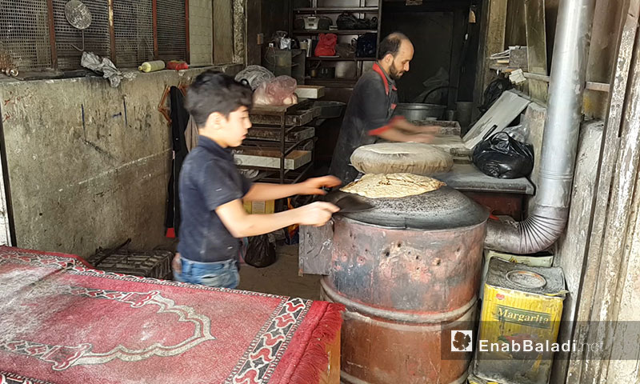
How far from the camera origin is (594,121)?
2.69 metres

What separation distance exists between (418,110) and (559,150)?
3781 millimetres

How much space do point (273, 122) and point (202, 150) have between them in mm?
3192

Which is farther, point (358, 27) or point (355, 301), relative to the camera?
point (358, 27)

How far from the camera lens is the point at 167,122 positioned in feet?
15.7

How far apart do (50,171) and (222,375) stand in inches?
94.2

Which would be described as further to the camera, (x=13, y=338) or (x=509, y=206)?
(x=509, y=206)

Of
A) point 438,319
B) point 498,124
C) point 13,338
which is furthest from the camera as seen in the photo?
point 498,124

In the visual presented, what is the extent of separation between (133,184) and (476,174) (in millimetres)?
2905

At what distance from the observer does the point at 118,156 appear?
13.2 feet

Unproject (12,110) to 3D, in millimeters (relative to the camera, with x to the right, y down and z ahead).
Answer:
(-1859, -496, 2906)

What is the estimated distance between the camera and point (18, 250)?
2.64 metres

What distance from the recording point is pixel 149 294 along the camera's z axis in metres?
2.07

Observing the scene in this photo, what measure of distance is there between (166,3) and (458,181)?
3.40 metres

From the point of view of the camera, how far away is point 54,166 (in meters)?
3.30

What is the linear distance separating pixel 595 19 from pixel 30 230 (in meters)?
3.65

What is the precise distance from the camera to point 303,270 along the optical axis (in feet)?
8.51

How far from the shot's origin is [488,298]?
8.71ft

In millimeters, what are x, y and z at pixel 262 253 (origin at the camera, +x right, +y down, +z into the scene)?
(-587, 620, 4867)

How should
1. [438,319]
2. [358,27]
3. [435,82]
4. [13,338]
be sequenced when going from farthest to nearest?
[435,82] > [358,27] > [438,319] > [13,338]

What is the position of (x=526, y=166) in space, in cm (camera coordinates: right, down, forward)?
(143, -17, 332)

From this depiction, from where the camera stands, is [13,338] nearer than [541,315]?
Yes

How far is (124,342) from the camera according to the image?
1744 millimetres
